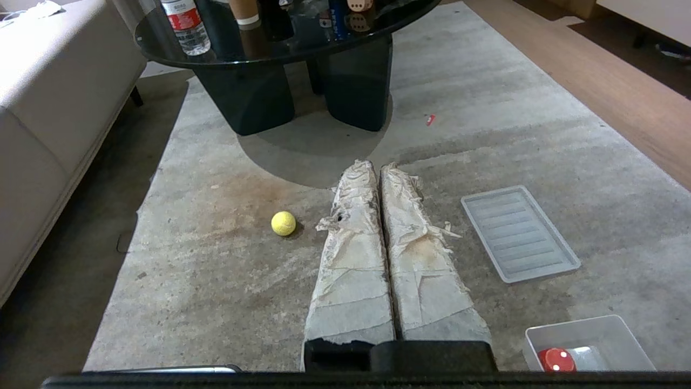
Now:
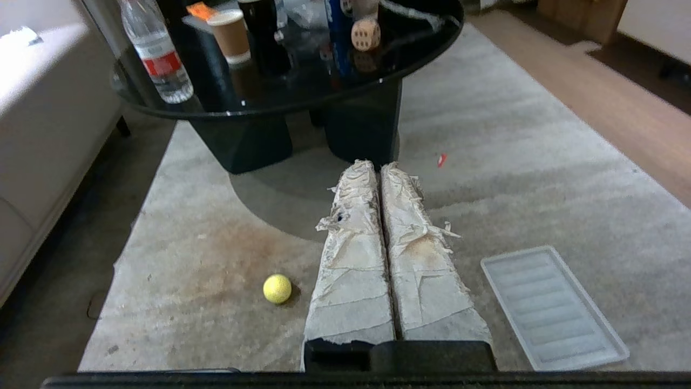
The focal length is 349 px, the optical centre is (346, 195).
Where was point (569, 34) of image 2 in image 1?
[554, 10]
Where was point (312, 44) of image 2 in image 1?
[313, 10]
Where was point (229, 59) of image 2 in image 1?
[239, 21]
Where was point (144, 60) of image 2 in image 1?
[170, 16]
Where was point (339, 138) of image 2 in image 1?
[337, 100]
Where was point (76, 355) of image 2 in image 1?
[111, 280]
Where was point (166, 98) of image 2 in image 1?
[187, 51]
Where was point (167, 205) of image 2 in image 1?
[181, 162]
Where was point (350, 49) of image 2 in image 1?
[346, 13]
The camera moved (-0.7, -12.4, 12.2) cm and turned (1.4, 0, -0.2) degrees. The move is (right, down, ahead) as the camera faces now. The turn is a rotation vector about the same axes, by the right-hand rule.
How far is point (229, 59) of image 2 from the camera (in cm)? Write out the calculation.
Match in image 1: (239, 21)
Lens distortion: small
With the camera's turn undone = (239, 21) rotated by (-1.4, 0, 0.2) degrees = (241, 31)
Disparity in y = 31 - 59 = -28 px
Pixels from centre = 31 - 195 = -164 px
Depth = (focal length * move down - pixels from centre * move ahead) / disparity = (349 * (-12.4) - (-164) * 12.2) / (-28) = (-4327.6 - (-2000.8)) / (-28) = -2326.8 / (-28) = 83.1 cm
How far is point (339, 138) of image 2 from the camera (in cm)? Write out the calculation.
Match in image 1: (337, 100)
Lens distortion: small
With the camera's turn undone = (337, 100) rotated by (-1.4, 0, 0.2) degrees = (337, 109)
Disparity in y = 109 - 138 = -29 px
Pixels from centre = 109 - 195 = -86 px
Depth = (focal length * move down - pixels from centre * move ahead) / disparity = (349 * (-12.4) - (-86) * 12.2) / (-29) = (-4327.6 - (-1049.2)) / (-29) = -3278.4 / (-29) = 113.0 cm
